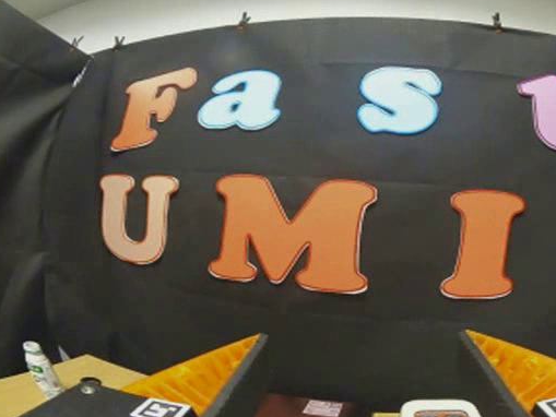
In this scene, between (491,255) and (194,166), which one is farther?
(194,166)

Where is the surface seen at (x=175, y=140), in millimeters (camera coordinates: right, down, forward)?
(-286, -208, 932)

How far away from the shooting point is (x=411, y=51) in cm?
77.8

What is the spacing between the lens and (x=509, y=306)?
62.6cm

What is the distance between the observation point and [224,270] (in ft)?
2.734

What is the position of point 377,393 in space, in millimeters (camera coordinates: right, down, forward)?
(200, 483, 686)

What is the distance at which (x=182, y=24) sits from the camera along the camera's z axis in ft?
5.111

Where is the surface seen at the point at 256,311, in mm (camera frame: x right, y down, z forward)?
(-59, 270, 798)

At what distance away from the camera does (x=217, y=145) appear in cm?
88.6

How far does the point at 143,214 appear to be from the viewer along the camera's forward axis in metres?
0.935

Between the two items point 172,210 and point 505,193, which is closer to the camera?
point 505,193

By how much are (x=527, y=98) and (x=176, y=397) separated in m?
0.928

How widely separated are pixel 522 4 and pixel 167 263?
2049 millimetres

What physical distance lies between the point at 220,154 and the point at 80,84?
2.312 feet

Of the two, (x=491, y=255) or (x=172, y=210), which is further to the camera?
(x=172, y=210)

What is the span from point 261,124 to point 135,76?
0.527 meters

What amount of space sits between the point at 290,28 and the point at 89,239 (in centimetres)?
91.7

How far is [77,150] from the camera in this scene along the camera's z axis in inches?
40.64

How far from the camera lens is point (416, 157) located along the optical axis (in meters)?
0.731

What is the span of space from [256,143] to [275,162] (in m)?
0.078

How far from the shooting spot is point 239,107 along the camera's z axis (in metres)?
0.885
